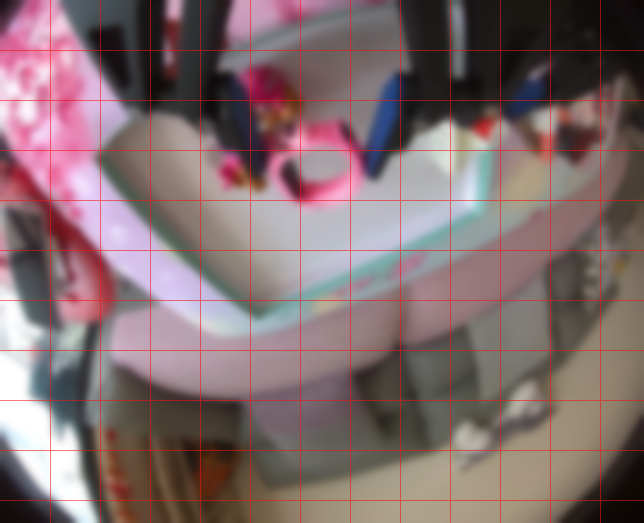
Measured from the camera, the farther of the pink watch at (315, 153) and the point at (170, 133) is the pink watch at (315, 153).
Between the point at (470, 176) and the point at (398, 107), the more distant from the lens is the point at (470, 176).
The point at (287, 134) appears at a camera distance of 10.4 centimetres.
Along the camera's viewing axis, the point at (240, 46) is 9.7 centimetres out.
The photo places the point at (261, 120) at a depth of 12.3 centimetres.
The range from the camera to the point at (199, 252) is 20.3 centimetres.
